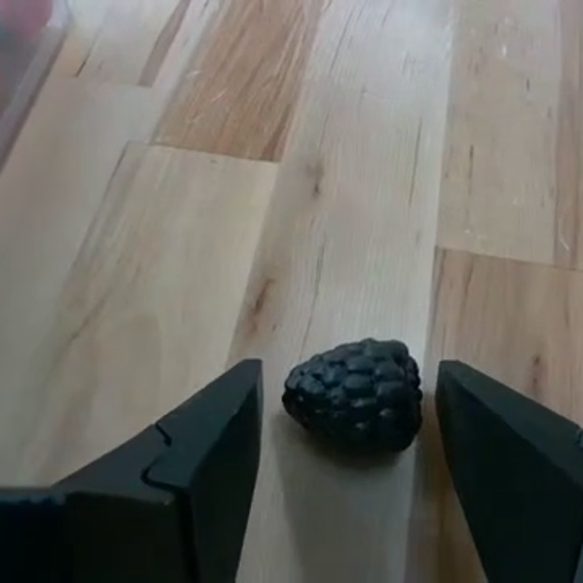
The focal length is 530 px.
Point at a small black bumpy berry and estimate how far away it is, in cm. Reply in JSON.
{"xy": [355, 397], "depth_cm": 10.0}
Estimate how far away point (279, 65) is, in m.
0.160
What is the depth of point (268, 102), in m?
0.153
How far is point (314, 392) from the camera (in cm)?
10.2
